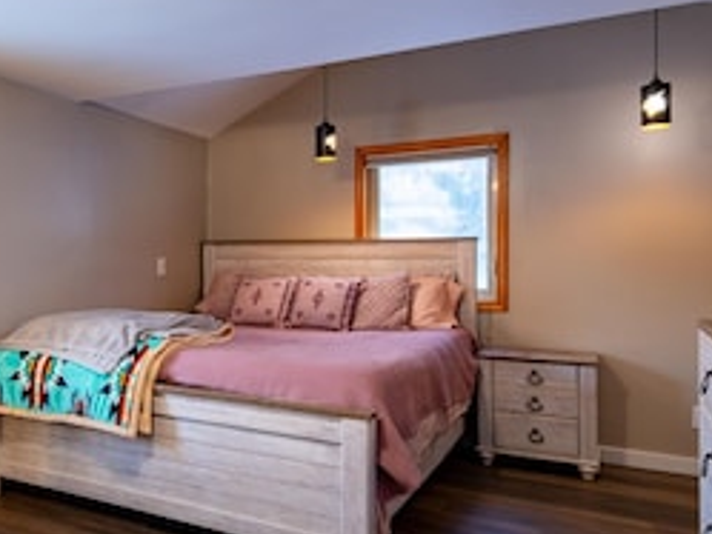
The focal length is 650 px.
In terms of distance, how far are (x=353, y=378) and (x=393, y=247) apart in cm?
207

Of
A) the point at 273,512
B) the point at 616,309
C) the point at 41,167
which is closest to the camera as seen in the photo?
the point at 273,512

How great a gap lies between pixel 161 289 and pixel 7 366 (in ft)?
5.74

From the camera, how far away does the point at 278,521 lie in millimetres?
2464

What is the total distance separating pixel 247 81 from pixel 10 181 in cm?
190

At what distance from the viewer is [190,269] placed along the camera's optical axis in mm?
4827

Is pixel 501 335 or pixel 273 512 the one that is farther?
pixel 501 335

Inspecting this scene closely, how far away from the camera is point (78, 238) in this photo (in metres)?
3.69

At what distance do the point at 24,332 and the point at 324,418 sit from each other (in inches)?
63.9

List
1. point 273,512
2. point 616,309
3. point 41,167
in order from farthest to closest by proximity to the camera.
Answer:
1. point 616,309
2. point 41,167
3. point 273,512

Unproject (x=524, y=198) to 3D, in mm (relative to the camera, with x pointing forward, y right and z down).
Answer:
(4293, 922, -392)

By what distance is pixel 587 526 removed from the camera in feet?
10.3

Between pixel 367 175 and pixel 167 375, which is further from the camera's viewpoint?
pixel 367 175

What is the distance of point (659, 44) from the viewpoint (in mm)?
4070

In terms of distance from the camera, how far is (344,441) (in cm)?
236

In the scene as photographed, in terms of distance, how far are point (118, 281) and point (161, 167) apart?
942 millimetres

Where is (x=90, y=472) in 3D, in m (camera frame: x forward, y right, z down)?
(2.78, -1.25, 0.96)

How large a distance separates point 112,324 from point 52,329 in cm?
32

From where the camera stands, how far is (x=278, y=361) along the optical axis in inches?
104

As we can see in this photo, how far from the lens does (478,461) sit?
4.03 m

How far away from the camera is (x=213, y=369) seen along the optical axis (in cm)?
264

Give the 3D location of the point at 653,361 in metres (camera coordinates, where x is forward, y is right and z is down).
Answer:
(4.05, 1.54, 0.54)

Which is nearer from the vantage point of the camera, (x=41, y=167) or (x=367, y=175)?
(x=41, y=167)
